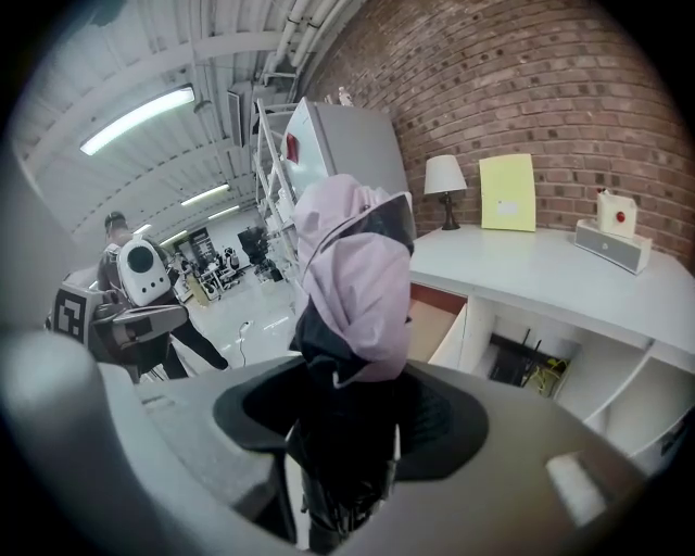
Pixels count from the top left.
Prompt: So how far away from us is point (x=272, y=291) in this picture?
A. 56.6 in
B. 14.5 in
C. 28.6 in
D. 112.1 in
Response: D. 112.1 in

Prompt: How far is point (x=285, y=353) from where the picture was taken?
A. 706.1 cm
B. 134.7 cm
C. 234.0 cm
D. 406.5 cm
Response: B. 134.7 cm

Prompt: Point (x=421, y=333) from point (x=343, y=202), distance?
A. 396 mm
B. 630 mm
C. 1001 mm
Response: B. 630 mm

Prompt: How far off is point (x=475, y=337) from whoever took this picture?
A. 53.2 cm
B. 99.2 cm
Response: A. 53.2 cm

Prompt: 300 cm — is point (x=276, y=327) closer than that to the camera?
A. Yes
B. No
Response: A. Yes

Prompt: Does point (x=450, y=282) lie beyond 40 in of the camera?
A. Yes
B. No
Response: B. No

